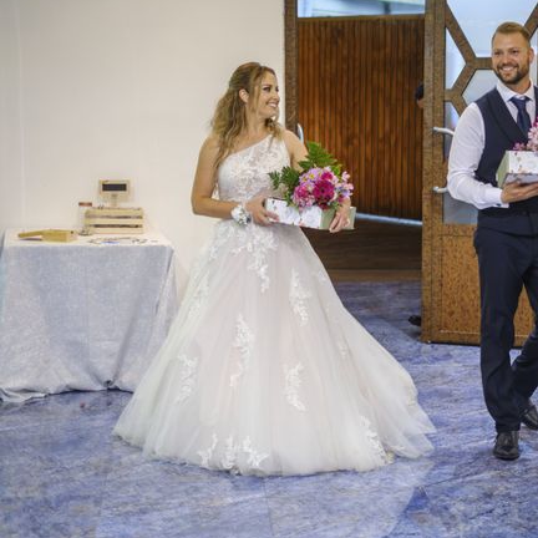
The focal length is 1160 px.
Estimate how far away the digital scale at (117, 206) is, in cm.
628.5
